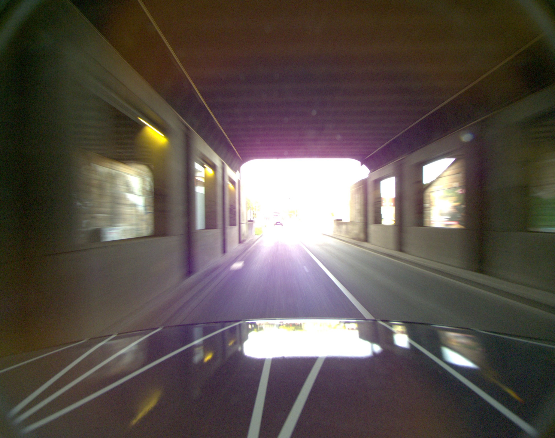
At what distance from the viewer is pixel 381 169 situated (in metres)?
9.40

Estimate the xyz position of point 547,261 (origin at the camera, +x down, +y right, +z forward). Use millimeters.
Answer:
(733, 4926, 3572)

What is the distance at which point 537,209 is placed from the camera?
389 cm

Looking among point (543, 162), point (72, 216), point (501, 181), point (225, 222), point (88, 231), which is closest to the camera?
point (72, 216)

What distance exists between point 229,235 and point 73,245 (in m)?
6.62

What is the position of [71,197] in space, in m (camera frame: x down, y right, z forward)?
(-0.26, -2.28, 2.14)

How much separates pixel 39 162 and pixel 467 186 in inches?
313

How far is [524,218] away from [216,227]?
26.0 ft

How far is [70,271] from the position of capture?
83.6 inches

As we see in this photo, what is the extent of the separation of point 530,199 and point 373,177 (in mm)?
6461

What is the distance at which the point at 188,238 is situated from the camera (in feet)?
16.6

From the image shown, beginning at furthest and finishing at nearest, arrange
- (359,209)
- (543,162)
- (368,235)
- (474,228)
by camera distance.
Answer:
(359,209), (368,235), (474,228), (543,162)

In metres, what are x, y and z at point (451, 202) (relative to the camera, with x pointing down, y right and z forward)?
(-1.22, 11.24, 12.70)

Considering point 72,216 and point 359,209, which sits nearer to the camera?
point 72,216

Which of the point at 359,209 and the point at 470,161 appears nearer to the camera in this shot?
the point at 470,161

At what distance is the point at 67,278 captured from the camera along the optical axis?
2.10m

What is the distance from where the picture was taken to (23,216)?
6.16ft

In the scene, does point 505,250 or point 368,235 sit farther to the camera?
point 368,235

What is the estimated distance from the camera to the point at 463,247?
17.2ft

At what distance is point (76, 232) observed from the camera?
2.19 metres

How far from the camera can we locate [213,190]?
23.3 feet

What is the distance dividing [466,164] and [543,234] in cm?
213

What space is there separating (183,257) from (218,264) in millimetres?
2217
